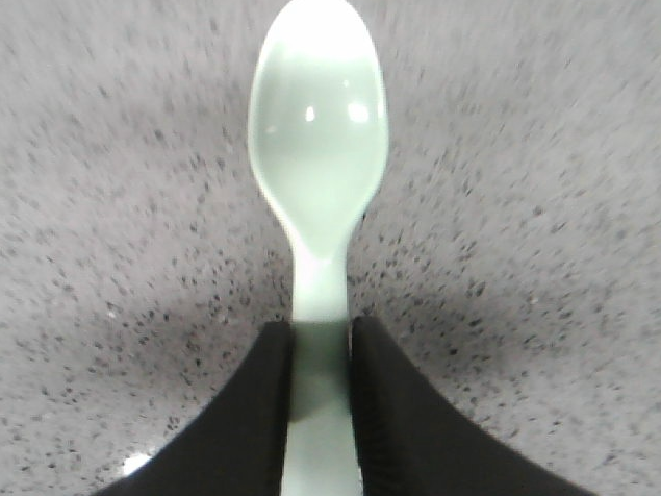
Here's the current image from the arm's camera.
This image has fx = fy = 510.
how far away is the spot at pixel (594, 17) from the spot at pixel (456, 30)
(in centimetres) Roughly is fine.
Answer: 6
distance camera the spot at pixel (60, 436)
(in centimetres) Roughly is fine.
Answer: 18
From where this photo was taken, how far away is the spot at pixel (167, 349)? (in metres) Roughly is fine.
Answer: 0.19
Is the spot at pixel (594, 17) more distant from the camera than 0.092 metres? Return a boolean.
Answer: True
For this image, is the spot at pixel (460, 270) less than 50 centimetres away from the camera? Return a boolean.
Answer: True
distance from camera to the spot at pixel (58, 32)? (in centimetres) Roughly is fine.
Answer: 20
